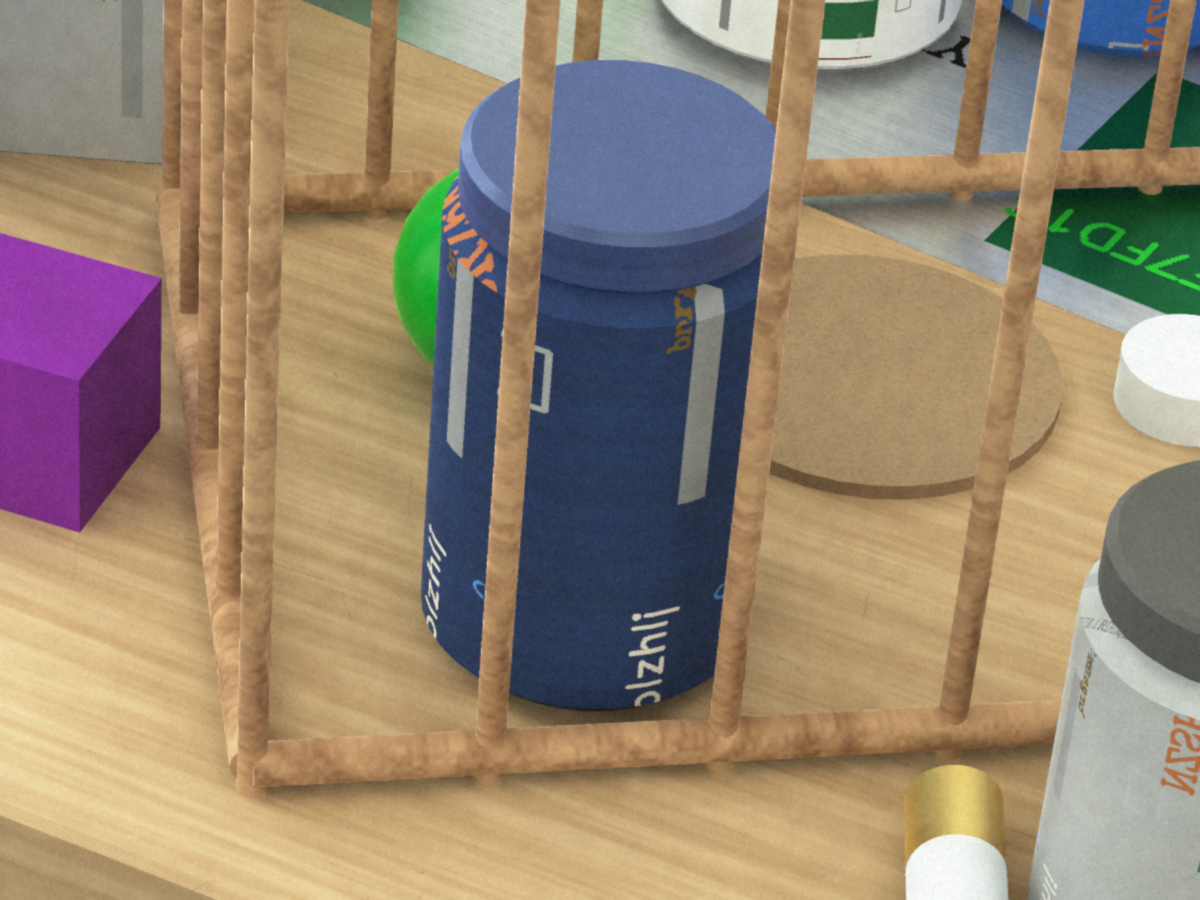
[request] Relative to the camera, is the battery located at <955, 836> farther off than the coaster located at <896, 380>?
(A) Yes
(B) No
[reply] B
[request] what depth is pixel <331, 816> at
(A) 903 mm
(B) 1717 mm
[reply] A
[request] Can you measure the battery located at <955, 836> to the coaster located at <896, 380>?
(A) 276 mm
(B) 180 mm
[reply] B
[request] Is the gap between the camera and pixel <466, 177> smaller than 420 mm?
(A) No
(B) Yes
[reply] A
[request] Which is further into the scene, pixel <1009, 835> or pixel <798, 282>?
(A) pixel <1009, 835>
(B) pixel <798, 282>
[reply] B
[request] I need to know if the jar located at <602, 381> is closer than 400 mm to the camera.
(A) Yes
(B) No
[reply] B
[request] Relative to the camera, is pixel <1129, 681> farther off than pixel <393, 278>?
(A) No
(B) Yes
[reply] A
